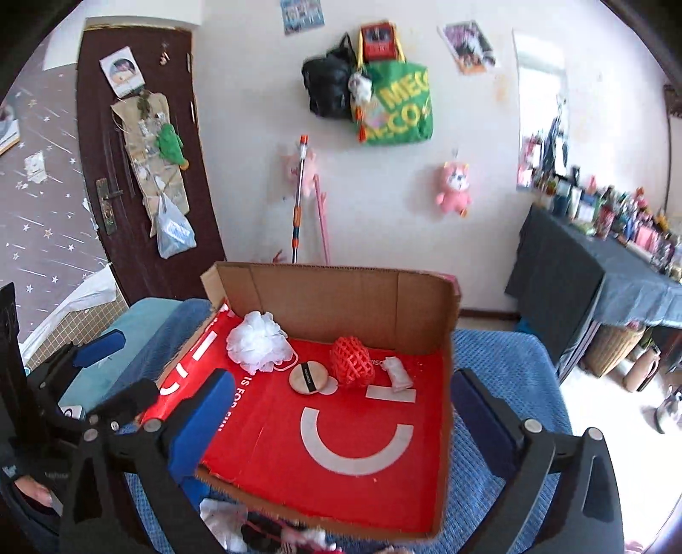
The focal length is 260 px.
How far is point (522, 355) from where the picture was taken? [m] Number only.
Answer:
0.339
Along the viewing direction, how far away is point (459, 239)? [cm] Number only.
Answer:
122.5
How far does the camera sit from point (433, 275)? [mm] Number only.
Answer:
293
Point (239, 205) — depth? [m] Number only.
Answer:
1.432
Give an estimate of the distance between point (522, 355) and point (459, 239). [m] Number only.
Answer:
1.016
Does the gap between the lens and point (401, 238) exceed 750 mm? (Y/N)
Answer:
Y
